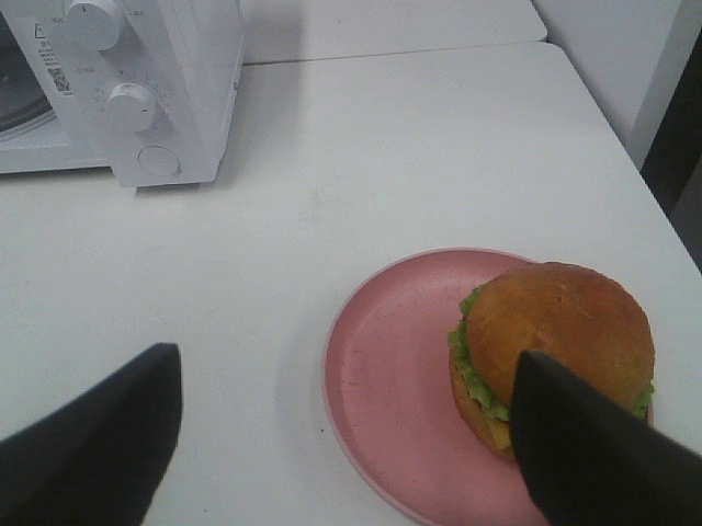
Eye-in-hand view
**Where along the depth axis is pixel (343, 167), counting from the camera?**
547 mm.

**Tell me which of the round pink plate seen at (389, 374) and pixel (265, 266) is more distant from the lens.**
Pixel (265, 266).

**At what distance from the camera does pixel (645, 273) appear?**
428 mm.

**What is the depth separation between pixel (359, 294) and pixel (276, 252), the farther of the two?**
81 mm.

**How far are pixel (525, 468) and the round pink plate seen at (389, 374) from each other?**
262 mm.

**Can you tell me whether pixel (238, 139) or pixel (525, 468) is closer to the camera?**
Pixel (525, 468).

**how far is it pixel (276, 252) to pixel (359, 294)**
112 mm.

